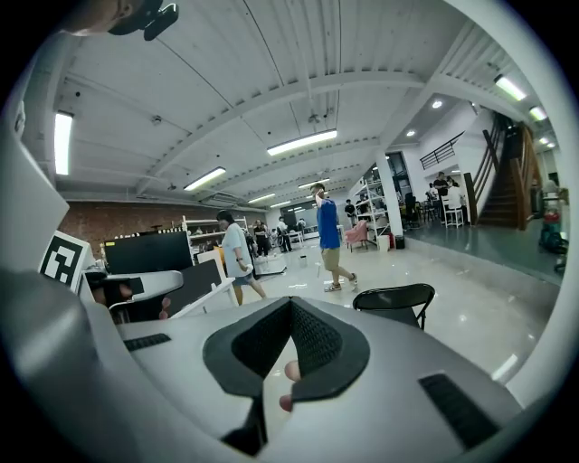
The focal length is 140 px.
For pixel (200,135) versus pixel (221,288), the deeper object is pixel (200,135).
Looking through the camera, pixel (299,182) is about 497 cm away.
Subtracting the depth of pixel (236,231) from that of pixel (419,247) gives 59 cm.
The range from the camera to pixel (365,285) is 194 cm.
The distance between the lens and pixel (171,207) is 322 cm.
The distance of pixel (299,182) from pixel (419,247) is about 421 cm.
